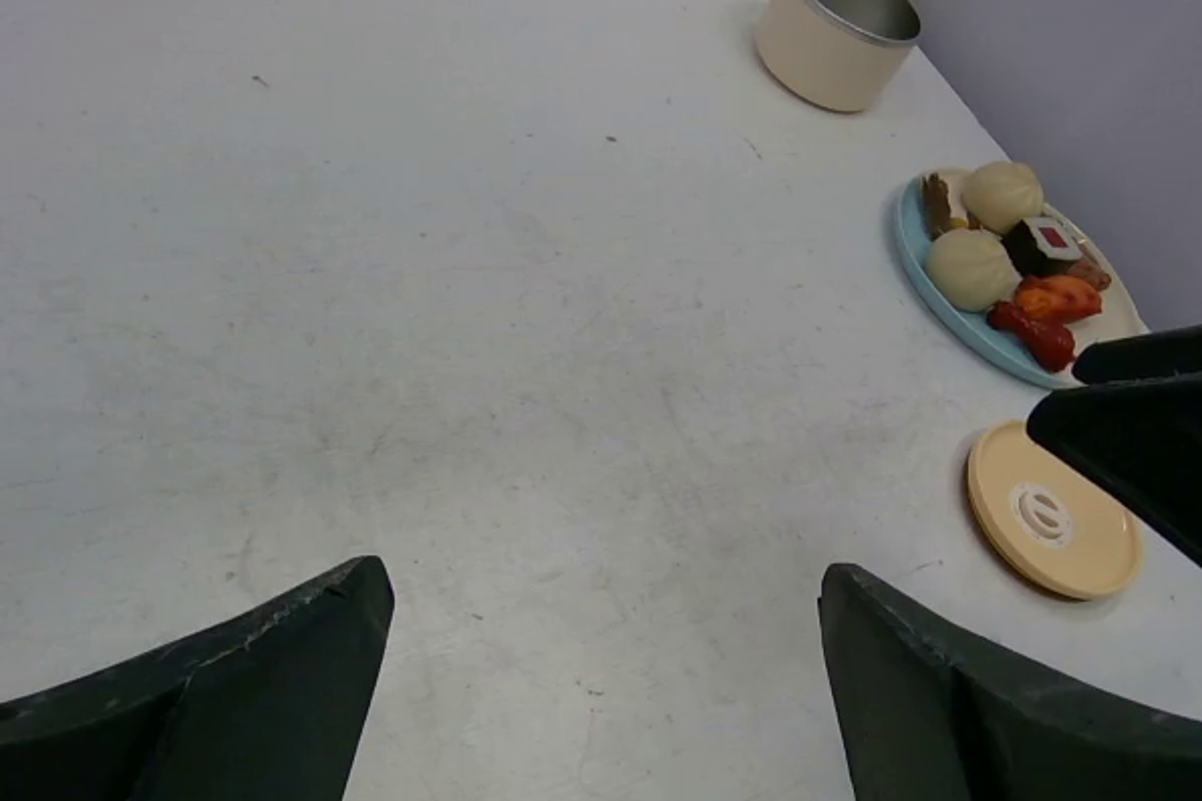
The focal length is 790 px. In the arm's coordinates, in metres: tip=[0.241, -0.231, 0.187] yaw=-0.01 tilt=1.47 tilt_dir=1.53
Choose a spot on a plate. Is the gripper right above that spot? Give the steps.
Plate: pixel (1058, 528)
Going straight down, the gripper lands at: (445, 783)
Error right in the image ≈ 0.319 m
Error up in the image ≈ 0.162 m
Image right, in the arm's axes = (cos(yaw), sin(yaw)) = (cos(-0.01), sin(-0.01)) = (1.000, -0.010)
Image up, in the arm's axes = (-sin(yaw), cos(yaw)) = (0.010, 1.000)
Move = error right * image right + error up * image up = 0.319 * (1.000, -0.010) + 0.162 * (0.010, 1.000) = (0.321, 0.159) m
Target = tip + move = (0.241, -0.231) + (0.321, 0.159) = (0.562, -0.072) m
Distance to move = sqrt(0.321^2 + 0.159^2) = 0.358 m
Lined up (within 0.02 m)? 0.358 >= 0.02, so no
